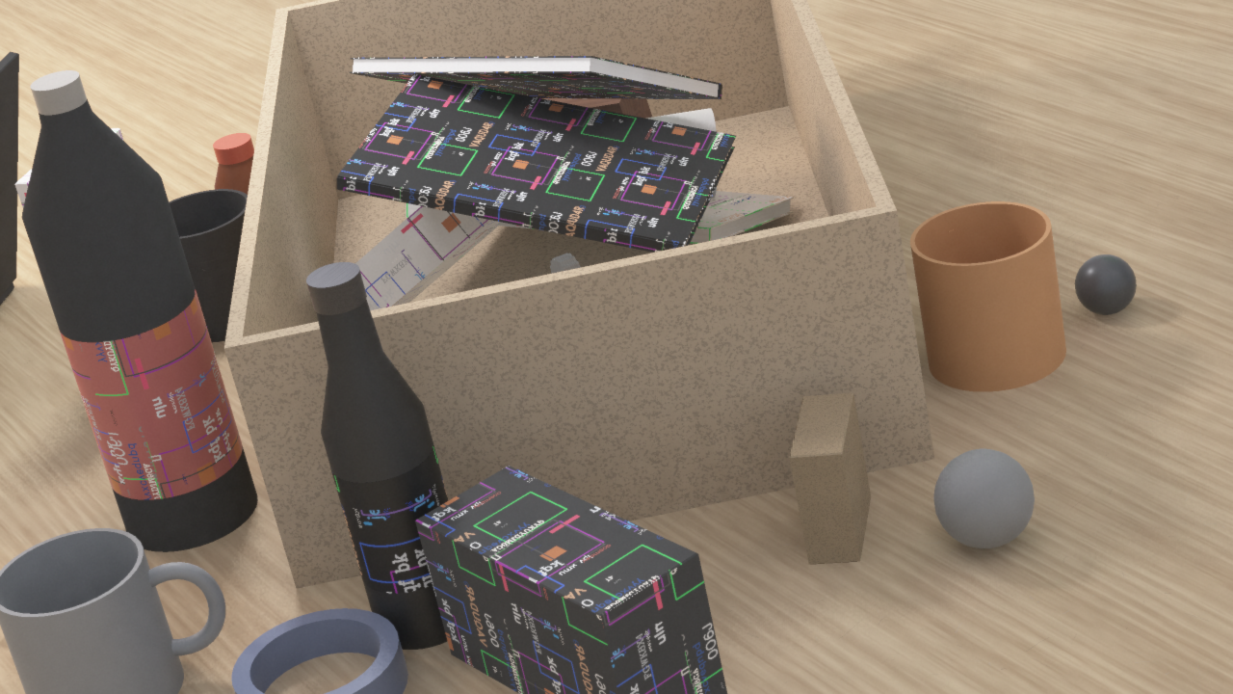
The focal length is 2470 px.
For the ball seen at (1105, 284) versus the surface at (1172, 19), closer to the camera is the ball seen at (1105, 284).
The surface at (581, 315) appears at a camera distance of 145 cm.
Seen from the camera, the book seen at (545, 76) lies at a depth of 170 cm.
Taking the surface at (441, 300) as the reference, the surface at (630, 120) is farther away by 28 cm.
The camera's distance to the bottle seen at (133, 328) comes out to 152 cm.
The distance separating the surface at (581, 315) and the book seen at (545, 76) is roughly 30 cm.
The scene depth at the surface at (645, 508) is 151 cm.
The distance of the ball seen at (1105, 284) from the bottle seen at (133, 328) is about 62 cm.
